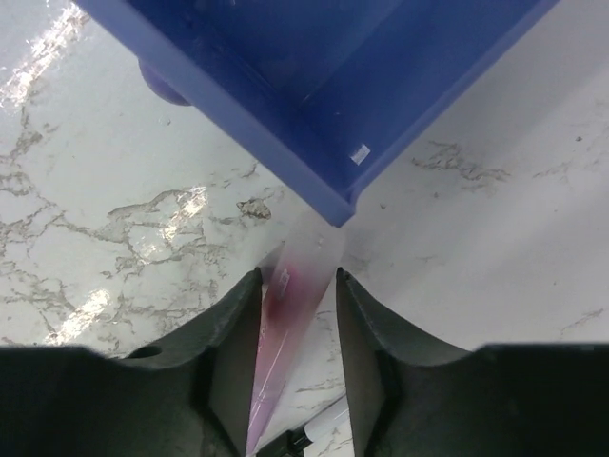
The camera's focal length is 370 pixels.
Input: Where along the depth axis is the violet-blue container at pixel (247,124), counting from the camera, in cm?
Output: Roughly 5.2 cm.
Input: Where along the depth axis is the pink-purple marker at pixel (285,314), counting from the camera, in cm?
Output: Roughly 14.9 cm.
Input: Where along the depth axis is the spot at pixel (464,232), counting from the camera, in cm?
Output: Roughly 15.3 cm.
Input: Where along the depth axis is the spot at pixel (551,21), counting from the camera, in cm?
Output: Roughly 12.2 cm.
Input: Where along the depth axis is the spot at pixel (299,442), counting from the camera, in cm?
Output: Roughly 18.9 cm.
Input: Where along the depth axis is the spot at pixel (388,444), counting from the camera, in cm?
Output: Roughly 7.0 cm.
